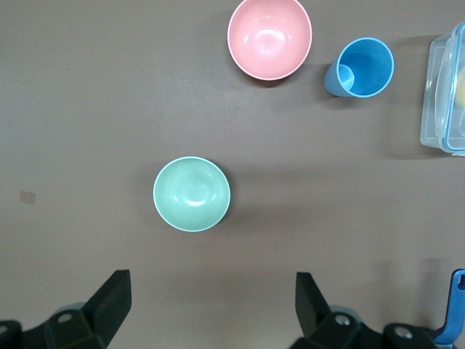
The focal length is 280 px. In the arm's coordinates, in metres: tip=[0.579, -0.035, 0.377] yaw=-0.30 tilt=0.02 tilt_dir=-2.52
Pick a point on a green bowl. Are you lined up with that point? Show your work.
Green bowl: pixel (191, 188)
Spot straight below the gripper: (229, 179)
Error right in the image ~ -0.072 m
Error up in the image ~ -0.015 m
Image right, in the arm's axes = (cos(yaw), sin(yaw)) = (cos(-0.30), sin(-0.30)) = (0.955, -0.296)
Image up, in the arm's axes = (-sin(yaw), cos(yaw)) = (0.296, 0.955)
Move = error right * image right + error up * image up = -0.072 * (0.955, -0.296) + (-0.015) * (0.296, 0.955) = (-0.073, 0.007) m
Target = tip + move = (0.579, -0.035) + (-0.073, 0.007) = (0.506, -0.028) m
Distance to move = sqrt((-0.073)**2 + 0.007**2) = 0.073 m
Lined up (within 0.02 m)? 0.073 >= 0.02, so no
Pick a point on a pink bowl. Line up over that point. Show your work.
Pink bowl: pixel (269, 30)
Spot straight below the gripper: (229, 179)
Error right in the image ~ 0.071 m
Error up in the image ~ 0.261 m
Image right, in the arm's axes = (cos(yaw), sin(yaw)) = (cos(-0.30), sin(-0.30)) = (0.955, -0.296)
Image up, in the arm's axes = (-sin(yaw), cos(yaw)) = (0.296, 0.955)
Move = error right * image right + error up * image up = 0.071 * (0.955, -0.296) + 0.261 * (0.296, 0.955) = (0.145, 0.228) m
Target = tip + move = (0.579, -0.035) + (0.145, 0.228) = (0.724, 0.193) m
Distance to move = sqrt(0.145**2 + 0.228**2) = 0.270 m
Lined up before the move (within 0.02 m)? 0.270 >= 0.02, so no
